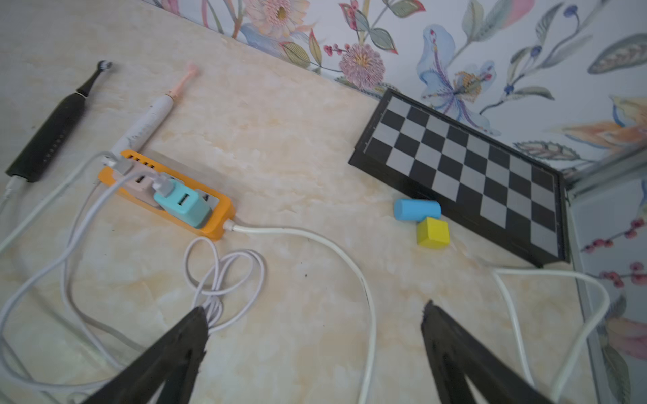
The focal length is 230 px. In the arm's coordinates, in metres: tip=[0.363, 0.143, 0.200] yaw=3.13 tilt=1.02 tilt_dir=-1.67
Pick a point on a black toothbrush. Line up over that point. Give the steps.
Black toothbrush: pixel (68, 105)
Going straight down, the gripper lands at: (294, 334)
Offset right in the picture ≈ -0.334 m
Offset up in the picture ≈ 0.253 m
Picture right, in the arm's axes = (cos(yaw), sin(yaw)) = (cos(3.13), sin(3.13)) = (-1.000, 0.012)
Picture up, in the arm's axes = (-sin(yaw), cos(yaw)) = (-0.012, -1.000)
Move = offset right · picture right + offset up · picture up = -0.334 · (-1.000, 0.012) + 0.253 · (-0.012, -1.000) = (0.331, -0.257) m
Goal = tip + move = (0.363, 0.143) + (0.331, -0.257) = (0.694, -0.114) m
Distance to move = √(0.331² + (-0.257)²) = 0.419 m
Lined up before moving (within 0.02 m)? 0.419 ≥ 0.02, so no
